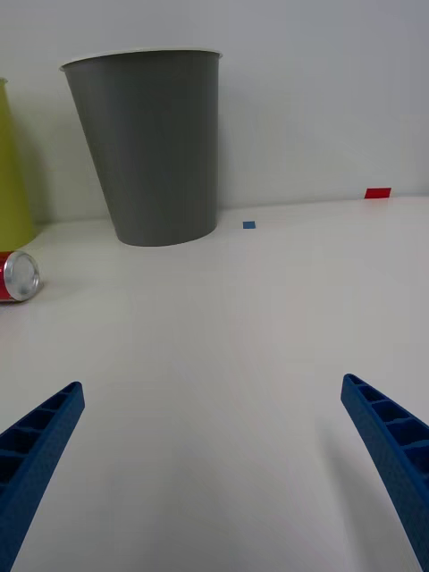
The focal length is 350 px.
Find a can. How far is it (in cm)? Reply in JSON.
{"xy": [18, 275], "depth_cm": 35.5}
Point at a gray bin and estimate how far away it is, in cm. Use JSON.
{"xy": [152, 148], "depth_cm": 42.3}
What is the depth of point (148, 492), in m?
0.172
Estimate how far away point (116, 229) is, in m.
0.520
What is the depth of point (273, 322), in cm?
29.7
